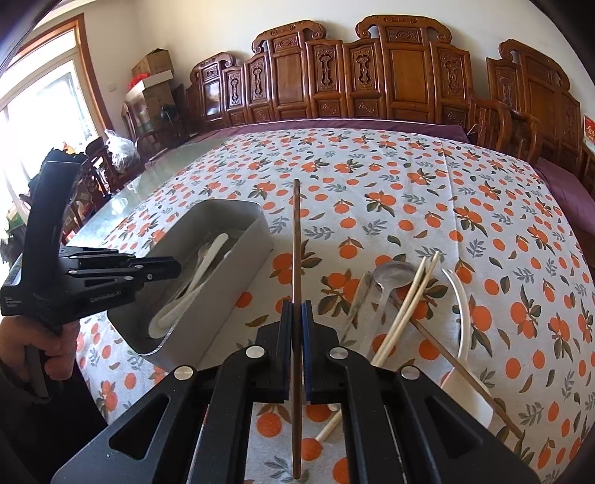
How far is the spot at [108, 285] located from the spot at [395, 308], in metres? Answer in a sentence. The spot at [108, 285] and the spot at [395, 308] are 0.234 metres apart.
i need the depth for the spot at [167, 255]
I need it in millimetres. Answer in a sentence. In this image, the depth of the spot at [167, 255] is roughly 269 millimetres.
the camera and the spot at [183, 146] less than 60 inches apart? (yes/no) yes
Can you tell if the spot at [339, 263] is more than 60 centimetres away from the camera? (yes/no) no
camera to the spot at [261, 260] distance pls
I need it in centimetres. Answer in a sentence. Seen from the camera, the spot at [261, 260] lies at a depth of 26.3 centimetres.
